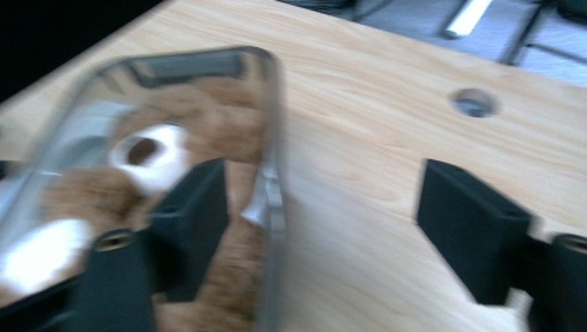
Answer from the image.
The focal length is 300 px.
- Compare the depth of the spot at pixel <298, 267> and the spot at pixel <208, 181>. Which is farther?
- The spot at pixel <298, 267>.
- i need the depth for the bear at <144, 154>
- 20.7 centimetres.
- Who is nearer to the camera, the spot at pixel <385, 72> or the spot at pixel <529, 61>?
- The spot at pixel <385, 72>.
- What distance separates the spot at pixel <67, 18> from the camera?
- 111.3 centimetres.
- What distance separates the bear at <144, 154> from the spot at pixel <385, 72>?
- 31.6 centimetres.
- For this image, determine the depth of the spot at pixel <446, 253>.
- 8.4 centimetres.
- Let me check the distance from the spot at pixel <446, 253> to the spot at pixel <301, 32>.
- 44.9 centimetres.
